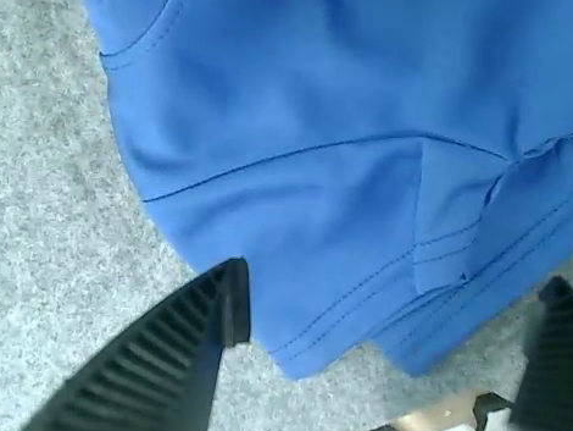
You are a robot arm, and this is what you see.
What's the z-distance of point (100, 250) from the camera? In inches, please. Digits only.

9

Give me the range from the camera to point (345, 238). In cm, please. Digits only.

21

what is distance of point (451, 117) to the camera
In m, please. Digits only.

0.19

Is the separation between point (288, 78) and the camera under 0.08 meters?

no

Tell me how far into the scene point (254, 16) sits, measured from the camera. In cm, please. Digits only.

18

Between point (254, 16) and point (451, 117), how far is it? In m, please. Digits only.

0.08

